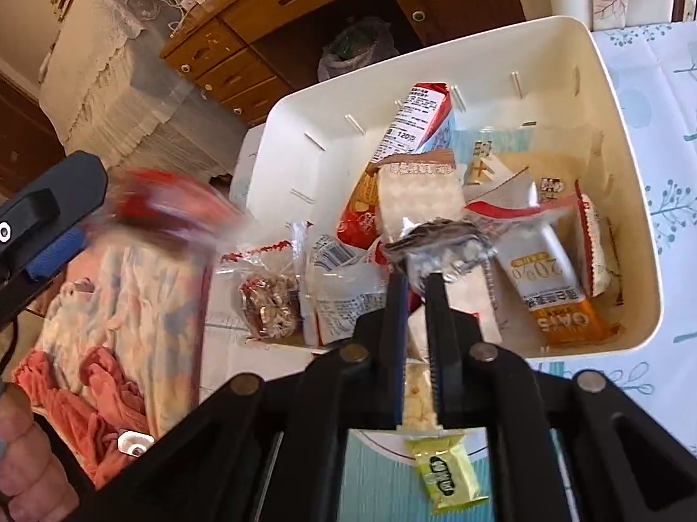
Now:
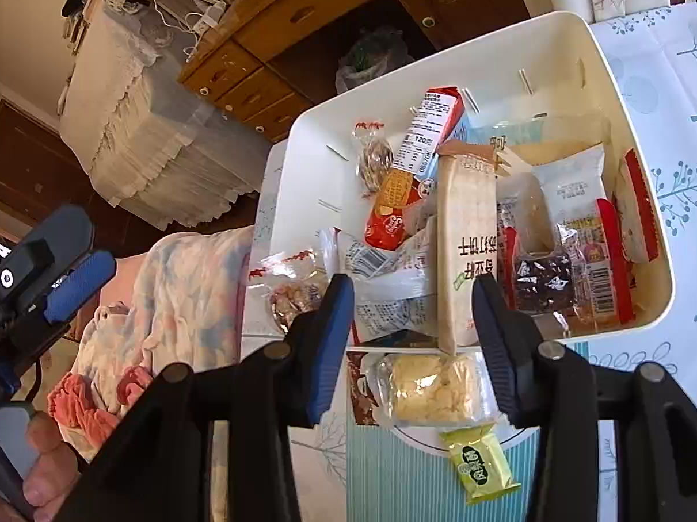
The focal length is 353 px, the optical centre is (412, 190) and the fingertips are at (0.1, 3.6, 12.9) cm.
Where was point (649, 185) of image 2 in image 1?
[642, 201]
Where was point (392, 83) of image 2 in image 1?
[378, 74]
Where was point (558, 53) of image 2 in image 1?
[555, 57]
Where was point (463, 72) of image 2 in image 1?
[454, 69]
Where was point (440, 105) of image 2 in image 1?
[427, 101]
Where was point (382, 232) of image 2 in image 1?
[355, 229]
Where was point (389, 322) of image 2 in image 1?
[348, 321]
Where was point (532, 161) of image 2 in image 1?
[517, 169]
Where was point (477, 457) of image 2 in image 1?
[444, 468]
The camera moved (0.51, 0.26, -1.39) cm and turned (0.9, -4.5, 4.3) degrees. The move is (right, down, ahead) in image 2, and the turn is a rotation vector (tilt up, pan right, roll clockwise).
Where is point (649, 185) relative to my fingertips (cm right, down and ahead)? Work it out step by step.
Same point in image 1: (642, 201)
Lens distortion: noticeable, but triangulation still works here
With the camera's turn undone = (642, 201) rotated by (-0.9, 4.5, -4.3) degrees = (684, 188)
Disparity in x = 684 - 649 = 35 px
Pixels from centre = 684 - 412 = 272 px
Depth = (focal length × move right - pixels from centre × move ahead) / disparity = (353 × 0.51 - 272 × (-1.39)) / 35 = (180.03 - (-378.08)) / 35 = 558.11 / 35 = 15.9 cm
Right of the camera ≈ 12.8 cm
Down from the camera ≈ -0.3 cm
Offset = (right, down, depth) - fingertips = (12.8, -0.3, 15.9) - (0.1, 3.6, 12.9) = (12.7, -3.9, 3.0) cm
Would the fingertips close on that exact spot? no
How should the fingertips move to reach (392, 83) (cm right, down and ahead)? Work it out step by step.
Same point in image 1: (378, 74)
Lens distortion: small
With the camera's turn undone = (378, 74) rotated by (-0.9, 4.5, -4.3) degrees = (398, 83)
Disparity in x = 398 - 392 = 6 px, too small to triangulate
Depth by eye ≈ 32.6 cm
Right of the camera ≈ -1.9 cm
Down from the camera ≈ -10.3 cm
Offset = (right, down, depth) - fingertips = (-1.9, -10.3, 32.6) - (0.1, 3.6, 12.9) = (-2.0, -13.9, 19.7) cm
Would the fingertips close on that exact spot? no
